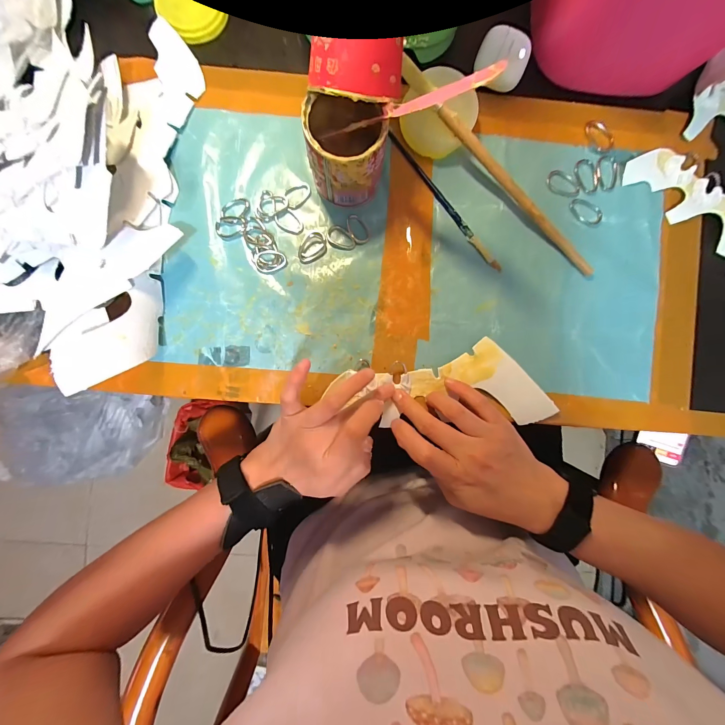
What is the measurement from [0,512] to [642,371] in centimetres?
188.5

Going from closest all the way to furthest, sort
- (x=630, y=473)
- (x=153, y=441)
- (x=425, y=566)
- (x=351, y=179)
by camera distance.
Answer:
1. (x=425, y=566)
2. (x=351, y=179)
3. (x=630, y=473)
4. (x=153, y=441)

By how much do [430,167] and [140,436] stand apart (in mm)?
1092

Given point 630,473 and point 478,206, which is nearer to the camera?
point 478,206

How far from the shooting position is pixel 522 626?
0.603 ft

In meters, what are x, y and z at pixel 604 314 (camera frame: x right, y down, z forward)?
(0.238, -0.047, 0.303)

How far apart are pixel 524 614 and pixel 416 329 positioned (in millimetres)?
223

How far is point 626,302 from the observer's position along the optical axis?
30.6 centimetres

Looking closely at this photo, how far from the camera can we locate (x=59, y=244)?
247 mm

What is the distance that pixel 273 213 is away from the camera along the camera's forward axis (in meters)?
0.29

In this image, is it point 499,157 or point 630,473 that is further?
point 630,473

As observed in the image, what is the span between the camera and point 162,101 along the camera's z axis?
277mm

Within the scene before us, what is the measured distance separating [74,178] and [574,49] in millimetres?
441

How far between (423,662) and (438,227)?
32.8 cm

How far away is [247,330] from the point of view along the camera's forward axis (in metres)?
0.29

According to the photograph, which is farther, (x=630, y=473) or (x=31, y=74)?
(x=630, y=473)

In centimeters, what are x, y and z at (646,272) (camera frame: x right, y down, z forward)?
(28.8, -9.2, 31.2)

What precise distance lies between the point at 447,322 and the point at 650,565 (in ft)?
0.82

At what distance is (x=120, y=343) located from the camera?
0.814ft

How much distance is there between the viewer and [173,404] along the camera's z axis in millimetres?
1052

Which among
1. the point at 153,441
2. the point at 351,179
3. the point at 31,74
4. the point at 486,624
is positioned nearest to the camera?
the point at 486,624

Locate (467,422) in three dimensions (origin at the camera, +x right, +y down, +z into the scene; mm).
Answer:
(87, 50, 254)

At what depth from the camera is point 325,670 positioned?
172 mm
